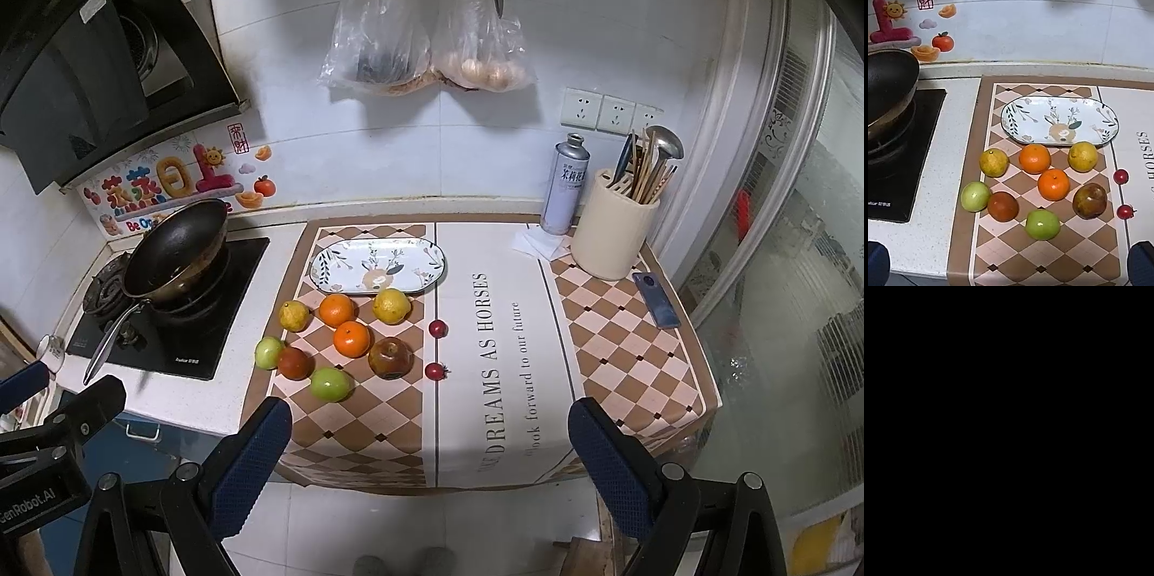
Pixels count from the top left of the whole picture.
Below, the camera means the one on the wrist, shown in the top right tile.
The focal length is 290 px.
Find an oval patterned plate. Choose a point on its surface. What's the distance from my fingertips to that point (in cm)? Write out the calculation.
Where the fingertips would meet: at (1005, 233), depth ≈ 13.1 cm
Oval patterned plate: at (1060, 121), depth ≈ 67.8 cm
Ahead = object depth − fingertip depth = 67.8 − 13.1 = 54.7 cm
Right of the fingertips ≈ 12.8 cm
Down from the fingertips ≈ -12.1 cm
Distance = √(ahead² + right² + down²) = √(54.7² + 12.8² + (-12.1)²) = 57.5 cm
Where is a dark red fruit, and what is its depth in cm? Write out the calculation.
Position in the image: (1003, 205)
Edge pixels: (989, 200), (1017, 214)
Size in the image = √((1017 − 989)² + (214 − 200)²) = 31 px
Physical size ≈ 5.9 cm
Depth = focal length × physical size / size in the image = 290 × 5.9 / 31 = 55.2 cm
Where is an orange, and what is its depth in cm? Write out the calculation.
Position in the image: (1054, 184)
Edge pixels: (1046, 170), (1061, 199)
Size in the image = √((1061 − 1046)² + (199 − 170)²) = 33 px
Physical size ≈ 6.2 cm
Depth = focal length × physical size / size in the image = 290 × 6.2 / 33 = 54.5 cm
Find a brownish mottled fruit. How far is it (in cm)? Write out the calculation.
Position in the image: (1089, 200)
Edge pixels: (1087, 183), (1092, 218)
Size in the image = √((1092 − 1087)² + (218 − 183)²) = 35 px
Physical size ≈ 6.5 cm
Depth = focal length × physical size / size in the image = 290 × 6.5 / 35 = 53.9 cm
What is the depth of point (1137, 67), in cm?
75.4
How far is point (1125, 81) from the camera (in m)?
0.780
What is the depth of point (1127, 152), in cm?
62.0
